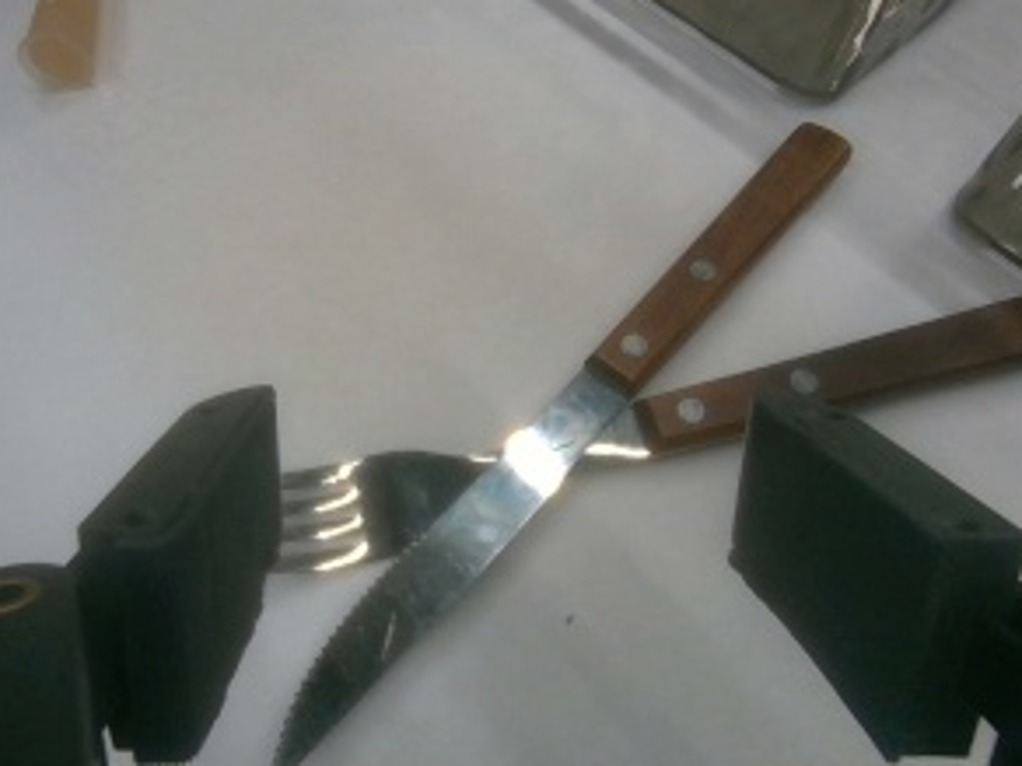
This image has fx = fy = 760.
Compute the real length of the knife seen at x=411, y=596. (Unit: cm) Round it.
Around 20 cm
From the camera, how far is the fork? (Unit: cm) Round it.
Around 17 cm
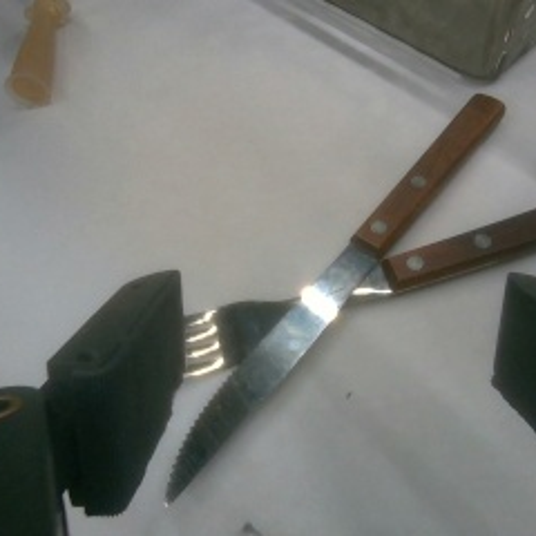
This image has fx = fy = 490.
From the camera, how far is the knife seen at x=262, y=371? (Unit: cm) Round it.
Around 17 cm
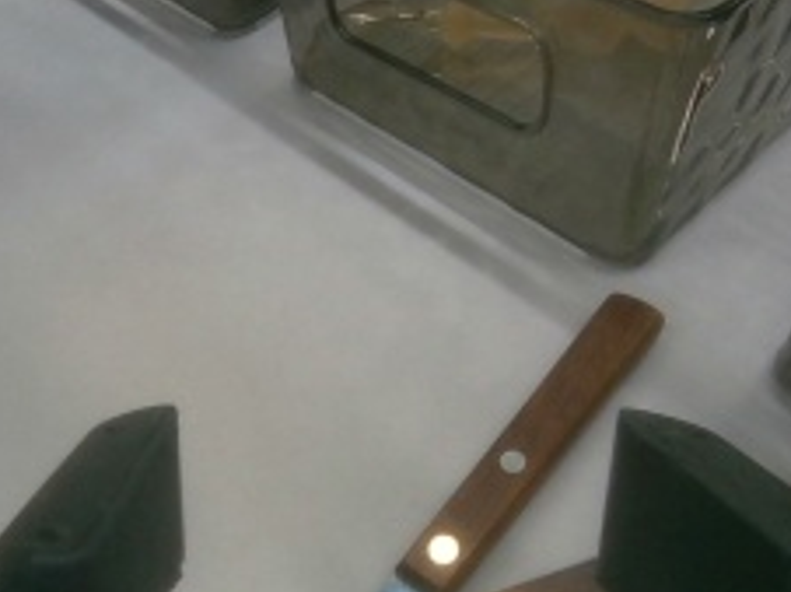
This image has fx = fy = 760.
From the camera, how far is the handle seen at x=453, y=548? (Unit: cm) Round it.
Around 17 cm
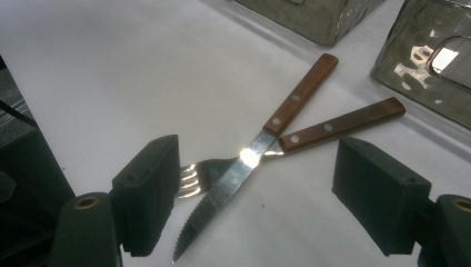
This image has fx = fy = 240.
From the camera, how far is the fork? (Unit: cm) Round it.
Around 18 cm
